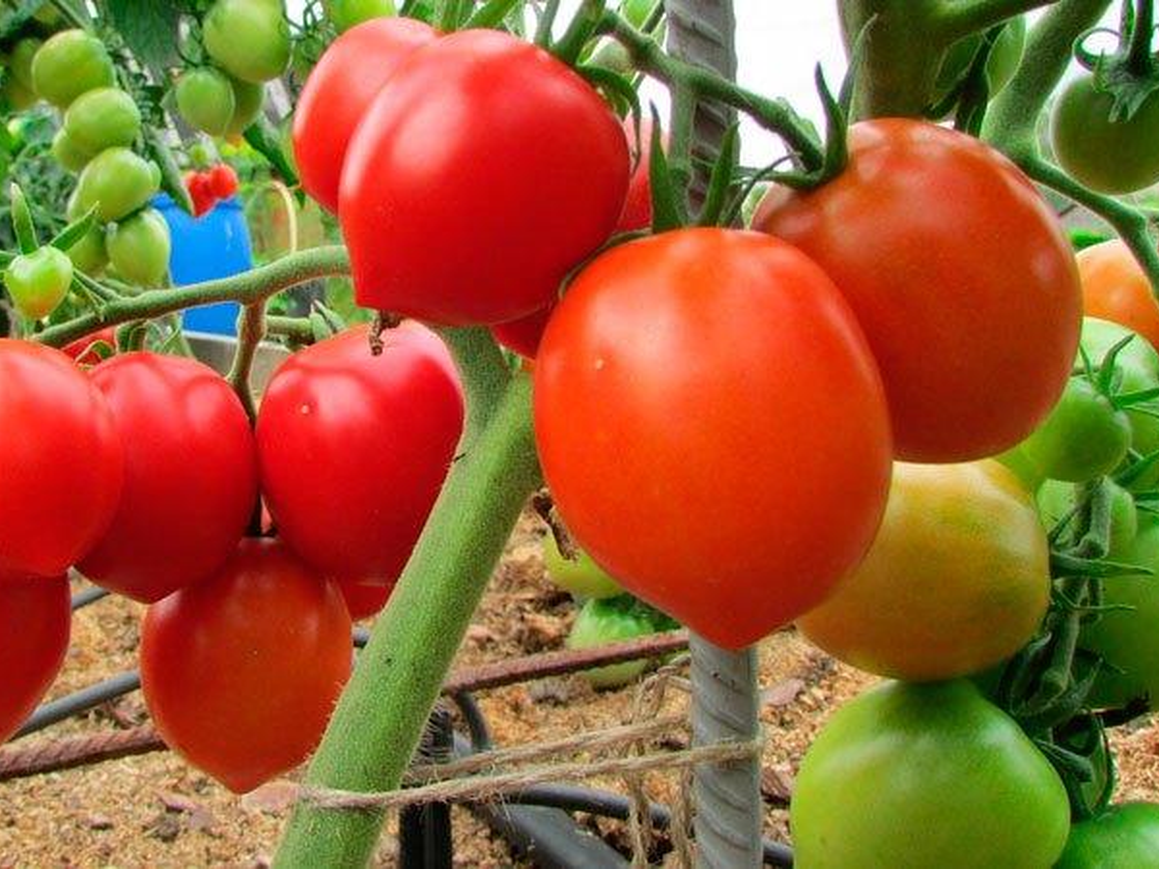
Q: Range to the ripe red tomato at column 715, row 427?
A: 314 millimeters
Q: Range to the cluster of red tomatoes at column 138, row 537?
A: 438 millimeters
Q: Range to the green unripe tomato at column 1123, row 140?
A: 473 millimeters
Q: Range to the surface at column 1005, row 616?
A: 446 millimeters
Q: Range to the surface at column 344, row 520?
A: 451 millimeters
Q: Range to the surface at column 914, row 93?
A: 387 millimeters
